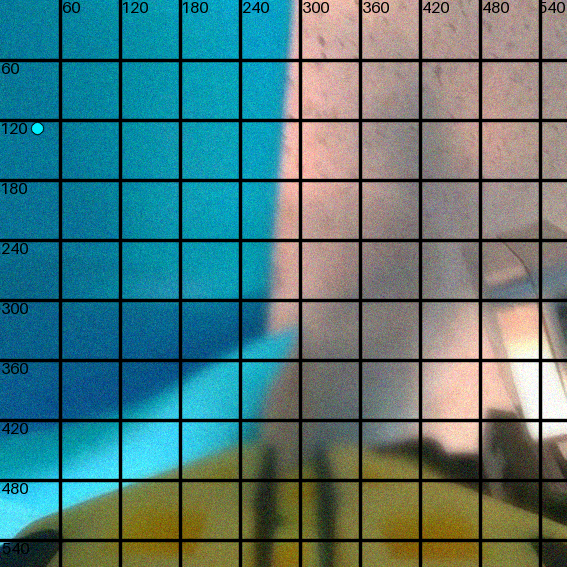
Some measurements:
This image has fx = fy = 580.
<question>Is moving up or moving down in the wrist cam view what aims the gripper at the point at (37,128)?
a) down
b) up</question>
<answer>b) up</answer>
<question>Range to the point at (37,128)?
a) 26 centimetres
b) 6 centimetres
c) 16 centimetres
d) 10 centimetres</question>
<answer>d) 10 centimetres</answer>
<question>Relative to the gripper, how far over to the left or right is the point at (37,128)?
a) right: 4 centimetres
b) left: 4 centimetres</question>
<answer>b) left: 4 centimetres</answer>
